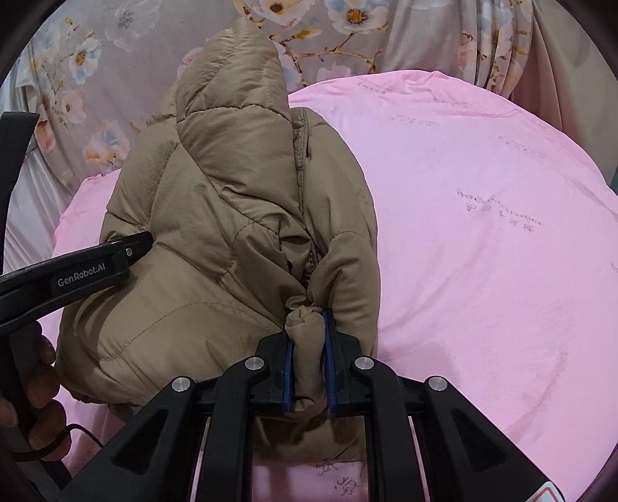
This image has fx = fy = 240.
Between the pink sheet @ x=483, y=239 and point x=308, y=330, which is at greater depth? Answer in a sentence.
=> Comparing the pink sheet @ x=483, y=239 with point x=308, y=330, the object at greater depth is the pink sheet @ x=483, y=239.
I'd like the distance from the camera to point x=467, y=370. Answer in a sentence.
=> From where the picture was taken, point x=467, y=370 is about 10.3 centimeters away.
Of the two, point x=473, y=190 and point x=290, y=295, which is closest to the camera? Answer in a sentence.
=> Of point x=290, y=295 and point x=473, y=190, the one nearer the lens is point x=290, y=295.
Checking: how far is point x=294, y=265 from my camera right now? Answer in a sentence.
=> Measured from the camera, point x=294, y=265 is 10.7 centimeters away.
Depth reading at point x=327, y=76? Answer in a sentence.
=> The camera depth at point x=327, y=76 is 53.8 centimeters.
